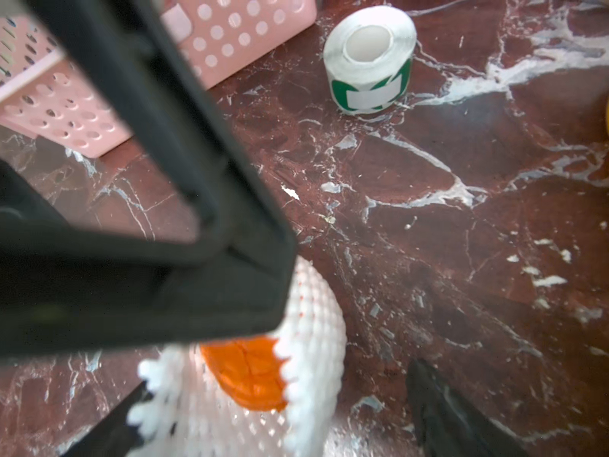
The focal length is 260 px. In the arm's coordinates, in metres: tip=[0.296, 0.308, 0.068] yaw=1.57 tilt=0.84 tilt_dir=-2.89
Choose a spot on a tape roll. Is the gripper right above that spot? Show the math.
Tape roll: pixel (370, 55)
Where the gripper would land: (293, 371)
Offset right in the image ~ 0.042 m
Offset up in the image ~ 0.162 m
Image right, in the arm's axes = (cos(yaw), sin(yaw)) = (cos(1.57), sin(1.57)) = (0.001, 1.000)
Image up, in the arm's axes = (-sin(yaw), cos(yaw)) = (-1.000, 0.001)
Move = offset right * image right + offset up * image up = 0.042 * (0.001, 1.000) + 0.162 * (-1.000, 0.001) = (-0.162, 0.042) m
Goal = tip + move = (0.296, 0.308) + (-0.162, 0.042) = (0.134, 0.350) m
Length of the move = sqrt((-0.162)**2 + 0.042**2) = 0.167 m
Lined up (within 0.02 m)? 0.167 >= 0.02, so no
